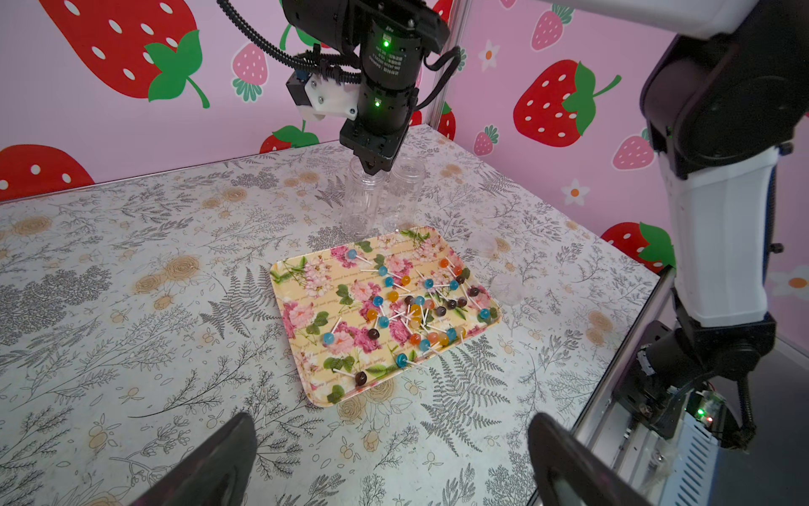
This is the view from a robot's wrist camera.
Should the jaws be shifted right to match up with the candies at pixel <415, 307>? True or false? true
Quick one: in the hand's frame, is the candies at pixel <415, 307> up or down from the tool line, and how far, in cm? 14.4 centimetres down
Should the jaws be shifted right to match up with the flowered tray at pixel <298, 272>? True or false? false
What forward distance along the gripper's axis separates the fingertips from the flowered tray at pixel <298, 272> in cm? 29.9 centimetres
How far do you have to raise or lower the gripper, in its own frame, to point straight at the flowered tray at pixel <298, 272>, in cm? 11.1 centimetres down
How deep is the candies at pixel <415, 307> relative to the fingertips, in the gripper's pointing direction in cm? 26.4 centimetres
